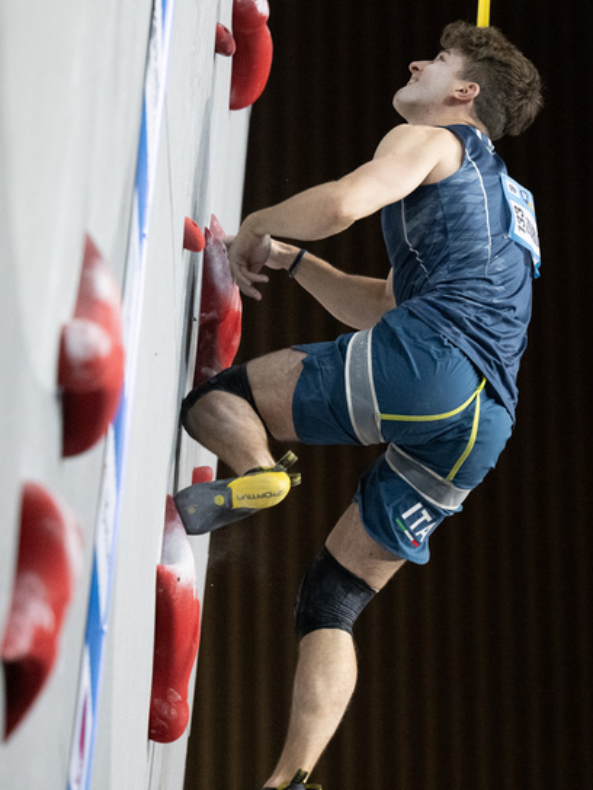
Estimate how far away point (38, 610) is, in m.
3.556
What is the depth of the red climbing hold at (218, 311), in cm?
880.9
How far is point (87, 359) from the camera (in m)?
3.906
